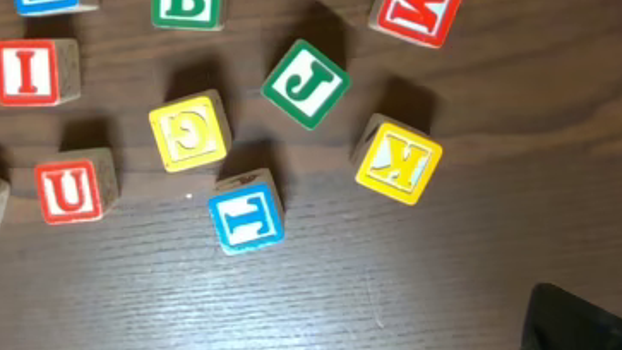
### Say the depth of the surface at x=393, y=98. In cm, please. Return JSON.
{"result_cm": 28.2}

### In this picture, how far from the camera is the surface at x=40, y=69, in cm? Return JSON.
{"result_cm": 24.1}

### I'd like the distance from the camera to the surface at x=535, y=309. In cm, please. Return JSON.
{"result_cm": 10.0}

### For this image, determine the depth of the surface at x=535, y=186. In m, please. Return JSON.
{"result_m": 0.296}

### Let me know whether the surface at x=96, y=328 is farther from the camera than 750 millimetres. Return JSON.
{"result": false}

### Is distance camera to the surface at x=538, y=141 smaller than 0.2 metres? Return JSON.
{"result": false}

